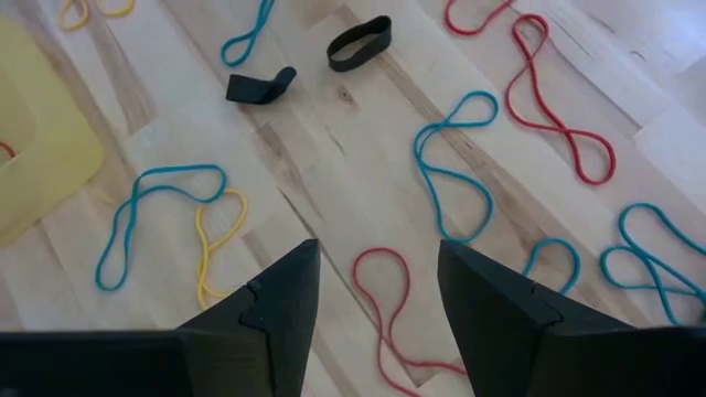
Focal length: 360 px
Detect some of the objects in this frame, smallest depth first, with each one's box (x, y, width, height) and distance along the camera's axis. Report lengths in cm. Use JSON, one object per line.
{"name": "blue rubber band", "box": [522, 237, 59, 57], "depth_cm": 24.2}
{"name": "yellow plastic container", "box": [0, 15, 103, 232], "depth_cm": 26.0}
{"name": "yellow rubber band", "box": [195, 189, 53, 121], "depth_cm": 27.0}
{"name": "black rubber band", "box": [327, 15, 65, 57], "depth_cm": 27.3}
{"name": "black rubber band", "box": [226, 66, 71, 39], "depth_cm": 27.9}

